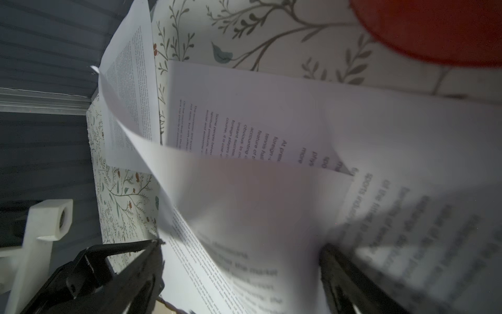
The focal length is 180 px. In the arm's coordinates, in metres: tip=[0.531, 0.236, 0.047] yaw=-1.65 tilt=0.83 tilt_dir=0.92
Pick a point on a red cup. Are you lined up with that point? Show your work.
Red cup: pixel (434, 33)
Spot straight below the gripper: (271, 231)
Gap right in the picture ≈ 0.070 m
Gap up in the picture ≈ 0.092 m
Picture right, in the arm's axes = (cos(yaw), sin(yaw)) = (cos(-1.65), sin(-1.65)) = (-0.079, -0.997)
Picture up, in the arm's axes = (-sin(yaw), cos(yaw)) = (0.997, -0.079)
Move = gap right · picture right + gap up · picture up = 0.070 · (-0.079, -0.997) + 0.092 · (0.997, -0.079) = (0.086, -0.077) m
New position = tip + move = (0.531, 0.236) + (0.086, -0.077) = (0.617, 0.159) m
Distance to move = √(0.086² + (-0.077)²) = 0.115 m
Lined up (within 0.02 m)? 0.115 ≥ 0.02, so no
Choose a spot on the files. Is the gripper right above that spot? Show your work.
Files: pixel (407, 231)
Spot straight below the gripper: (271, 231)
Gap right in the picture ≈ 0.066 m
Gap up in the picture ≈ 0.021 m
Picture right, in the arm's axes = (cos(yaw), sin(yaw)) = (cos(-1.65), sin(-1.65)) = (-0.079, -0.997)
Picture up, in the arm's axes = (-sin(yaw), cos(yaw)) = (0.997, -0.079)
Move = gap right · picture right + gap up · picture up = 0.066 · (-0.079, -0.997) + 0.021 · (0.997, -0.079) = (0.016, -0.067) m
New position = tip + move = (0.531, 0.236) + (0.016, -0.067) = (0.547, 0.169) m
Distance to move = √(0.016² + (-0.067)²) = 0.069 m
Lined up (within 0.02 m)? 0.069 ≥ 0.02, so no
